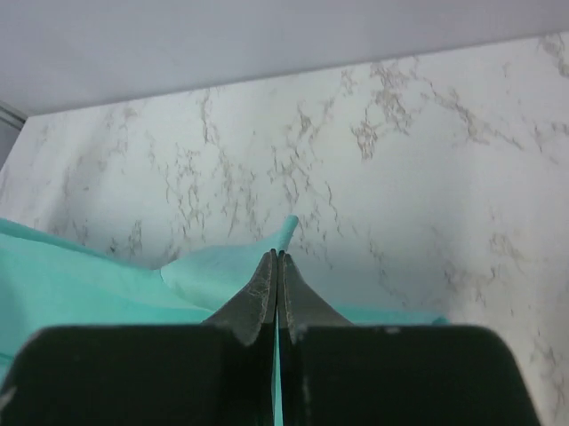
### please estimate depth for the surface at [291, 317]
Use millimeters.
82 mm

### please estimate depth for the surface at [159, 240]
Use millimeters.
450 mm

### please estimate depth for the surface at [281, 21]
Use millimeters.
398 mm

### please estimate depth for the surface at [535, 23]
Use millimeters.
341 mm

